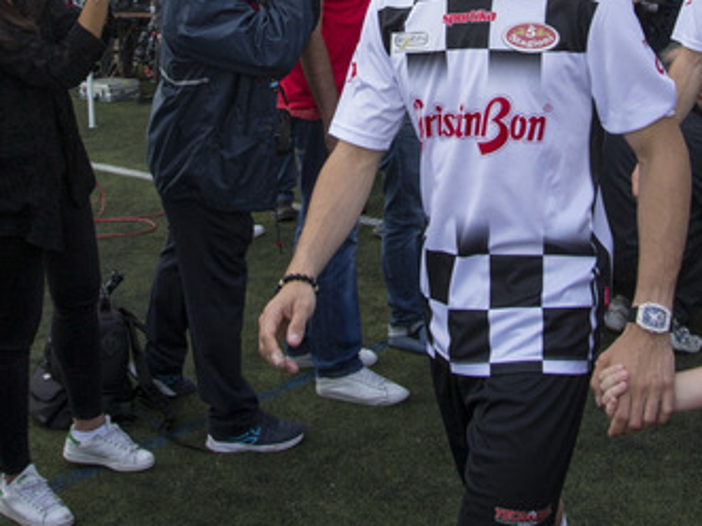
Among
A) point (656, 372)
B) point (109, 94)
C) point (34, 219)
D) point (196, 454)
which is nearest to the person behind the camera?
point (656, 372)

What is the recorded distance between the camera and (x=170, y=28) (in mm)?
4052

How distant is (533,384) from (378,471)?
6.54 feet

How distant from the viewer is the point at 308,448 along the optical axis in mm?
4549

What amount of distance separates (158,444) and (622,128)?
2.79m

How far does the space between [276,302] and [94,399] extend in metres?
2.17

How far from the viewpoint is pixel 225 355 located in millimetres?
4384

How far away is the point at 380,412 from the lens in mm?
4800

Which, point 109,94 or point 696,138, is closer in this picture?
point 696,138

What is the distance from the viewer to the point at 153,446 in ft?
15.4

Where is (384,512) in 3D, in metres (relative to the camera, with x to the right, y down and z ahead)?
(0.11, 0.78, 4.02)

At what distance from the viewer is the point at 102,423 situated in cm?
452

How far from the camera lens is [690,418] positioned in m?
4.48

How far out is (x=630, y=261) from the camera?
16.4ft

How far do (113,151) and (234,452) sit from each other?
583 cm

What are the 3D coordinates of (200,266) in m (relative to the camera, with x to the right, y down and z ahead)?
(-0.50, 0.01, 4.28)

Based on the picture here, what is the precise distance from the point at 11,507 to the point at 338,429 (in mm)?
1161

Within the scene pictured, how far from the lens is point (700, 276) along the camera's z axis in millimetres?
5065

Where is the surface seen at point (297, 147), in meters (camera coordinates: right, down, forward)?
(-0.22, -0.48, 5.16)

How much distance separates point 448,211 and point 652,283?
43 centimetres

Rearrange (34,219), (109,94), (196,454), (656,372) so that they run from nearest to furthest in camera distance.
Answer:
(656,372), (34,219), (196,454), (109,94)

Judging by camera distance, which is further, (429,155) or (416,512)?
(416,512)

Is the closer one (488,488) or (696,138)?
(488,488)
